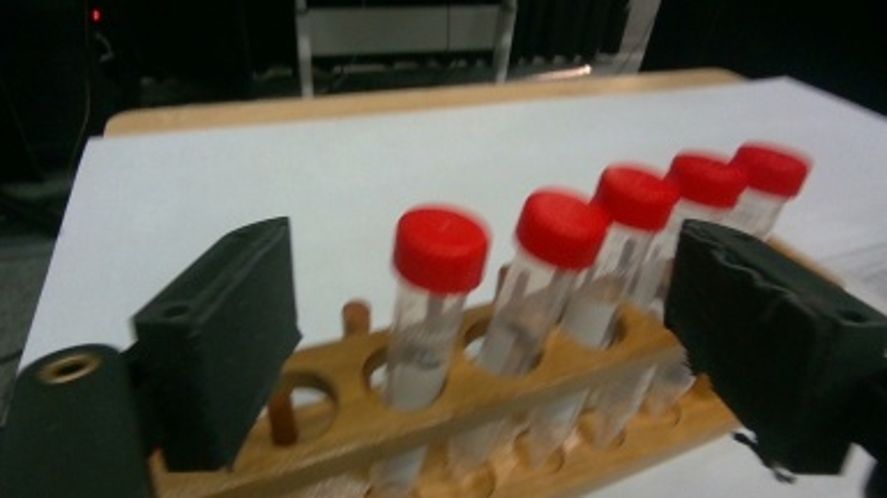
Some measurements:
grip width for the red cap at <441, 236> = 0.02 m.
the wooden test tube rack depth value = 0.12 m.
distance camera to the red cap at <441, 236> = 0.10 m.
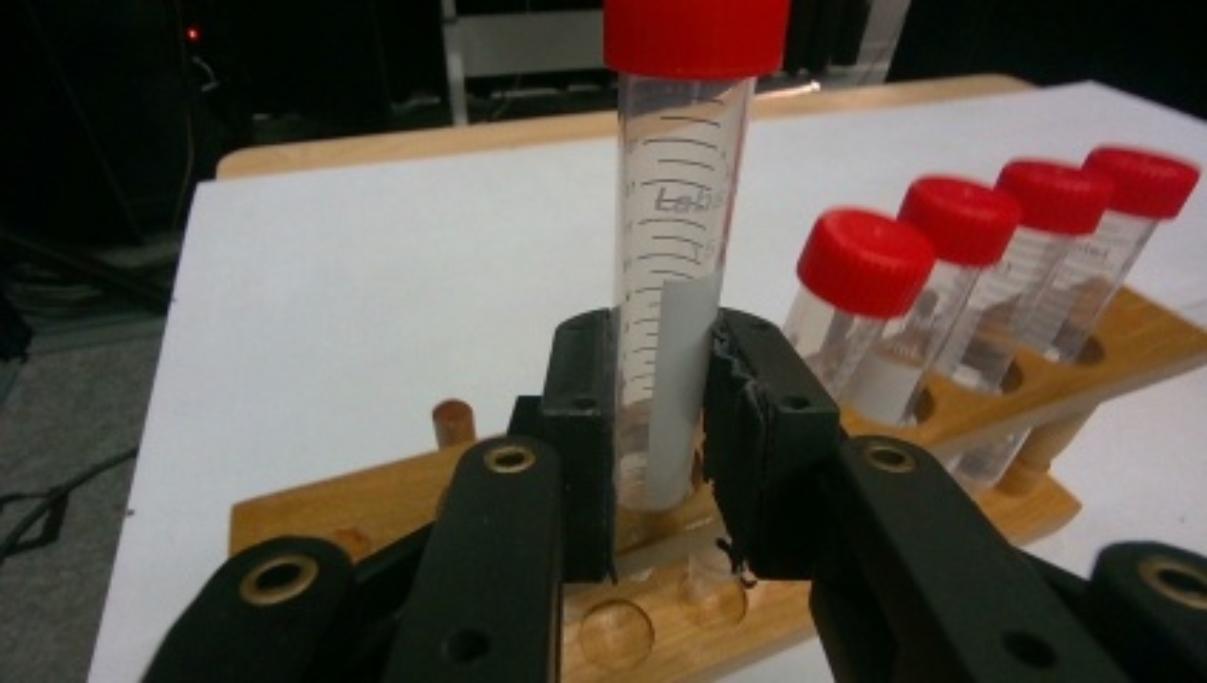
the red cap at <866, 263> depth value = 0.10 m.
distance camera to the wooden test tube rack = 0.17 m.
